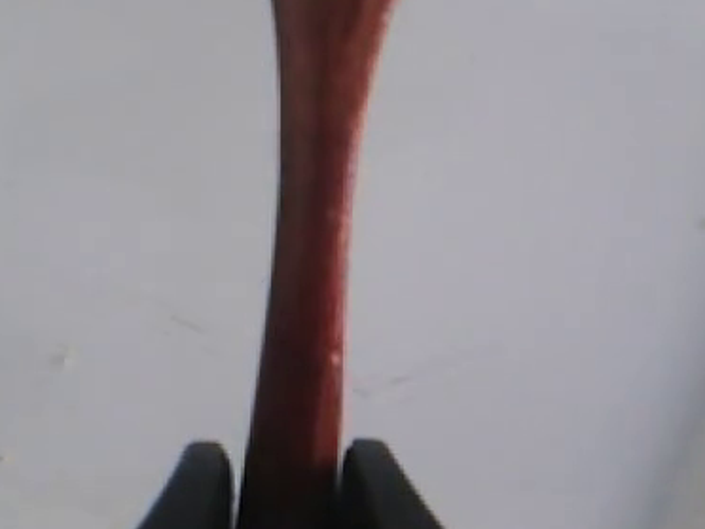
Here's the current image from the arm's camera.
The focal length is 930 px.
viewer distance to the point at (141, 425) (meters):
0.180
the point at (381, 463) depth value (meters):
0.113
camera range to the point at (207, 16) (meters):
0.155
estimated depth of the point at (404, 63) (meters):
0.162
